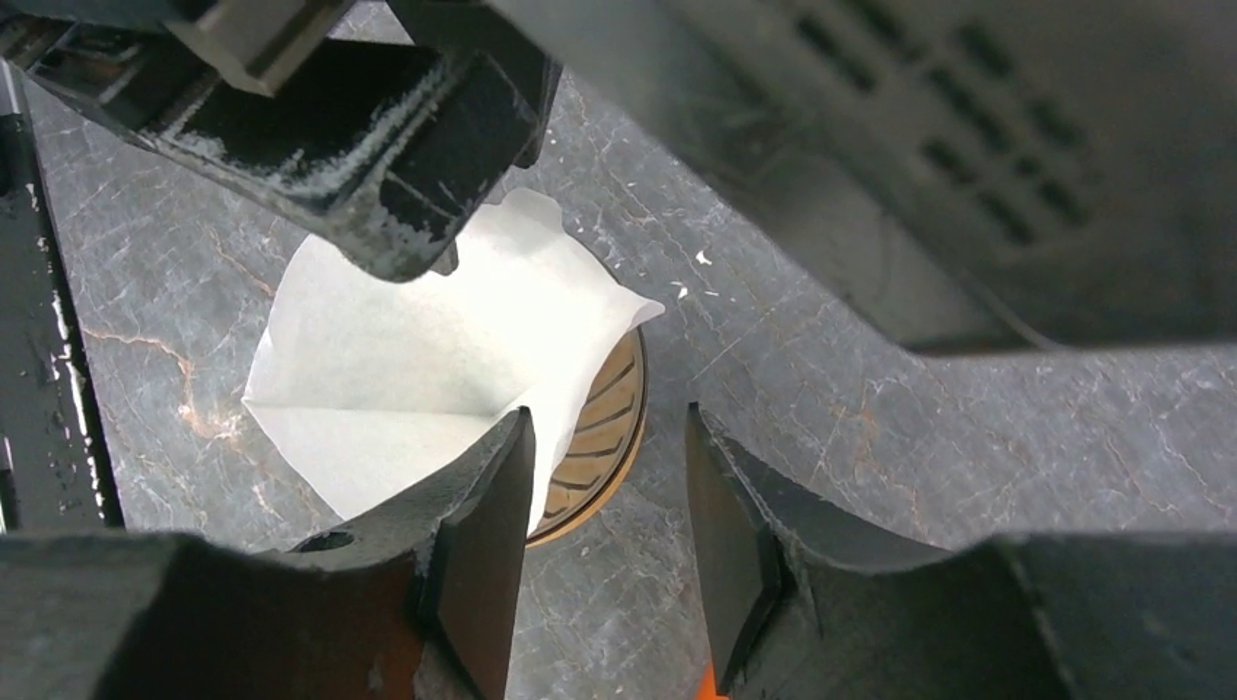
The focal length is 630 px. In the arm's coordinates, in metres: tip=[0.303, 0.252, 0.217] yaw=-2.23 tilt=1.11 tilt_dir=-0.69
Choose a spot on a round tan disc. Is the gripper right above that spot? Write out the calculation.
Round tan disc: pixel (585, 480)
Going straight down, the gripper lands at: (591, 451)
Offset right in the image ≈ -0.001 m
Offset up in the image ≈ -0.011 m
Image right, in the arm's axes = (cos(yaw), sin(yaw)) = (cos(-2.23), sin(-2.23)) = (-0.612, -0.790)
Image up, in the arm's axes = (-sin(yaw), cos(yaw)) = (0.790, -0.612)
Move = offset right × image right + offset up × image up = -0.001 × (-0.612, -0.790) + (-0.011) × (0.790, -0.612) = (-0.008, 0.008) m
Target = tip + move = (0.303, 0.252) + (-0.008, 0.008) = (0.295, 0.260) m
Length of the move = √((-0.008)² + 0.008²) = 0.011 m
Lined up (within 0.02 m)? 0.011 < 0.02, so yes
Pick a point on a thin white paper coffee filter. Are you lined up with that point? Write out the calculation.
Thin white paper coffee filter: pixel (375, 382)
Going straight down, the gripper lands at: (591, 451)
Offset right in the image ≈ -0.073 m
Offset up in the image ≈ 0.019 m
Image right, in the arm's axes = (cos(yaw), sin(yaw)) = (cos(-2.23), sin(-2.23)) = (-0.612, -0.790)
Image up, in the arm's axes = (-sin(yaw), cos(yaw)) = (0.790, -0.612)
Move = offset right × image right + offset up × image up = -0.073 × (-0.612, -0.790) + 0.019 × (0.790, -0.612) = (0.060, 0.046) m
Target = tip + move = (0.303, 0.252) + (0.060, 0.046) = (0.363, 0.298) m
Length of the move = √(0.060² + 0.046²) = 0.076 m
Lined up (within 0.02 m)? 0.076 ≥ 0.02, so no
